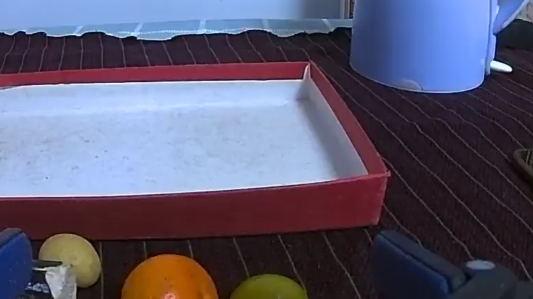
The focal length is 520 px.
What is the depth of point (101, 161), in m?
0.358
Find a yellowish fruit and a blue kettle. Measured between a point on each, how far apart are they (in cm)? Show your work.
Yellowish fruit: at (74, 251), depth ≈ 23.6 cm
Blue kettle: at (428, 14), depth ≈ 45.1 cm
Difference in the image plane ≈ 31.8 cm
Depth difference = 45.1 − 23.6 = 21.5 cm
Total distance = √(difference in the image plane² + depth difference²) = √(31.8² + 21.5²) = 38.4 cm
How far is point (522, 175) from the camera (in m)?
0.307
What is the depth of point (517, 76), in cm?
48.8
